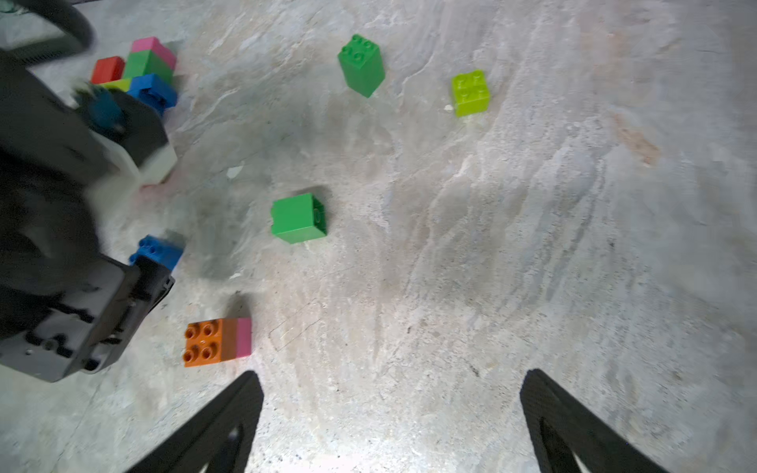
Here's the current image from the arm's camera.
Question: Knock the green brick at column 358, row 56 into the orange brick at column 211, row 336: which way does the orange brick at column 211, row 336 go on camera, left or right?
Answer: left

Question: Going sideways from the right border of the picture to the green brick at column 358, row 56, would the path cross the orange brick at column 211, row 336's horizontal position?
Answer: no

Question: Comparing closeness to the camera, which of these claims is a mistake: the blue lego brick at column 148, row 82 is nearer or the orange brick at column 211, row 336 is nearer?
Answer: the blue lego brick is nearer

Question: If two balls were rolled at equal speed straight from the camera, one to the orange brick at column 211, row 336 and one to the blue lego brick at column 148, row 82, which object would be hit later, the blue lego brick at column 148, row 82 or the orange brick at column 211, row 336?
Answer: the blue lego brick

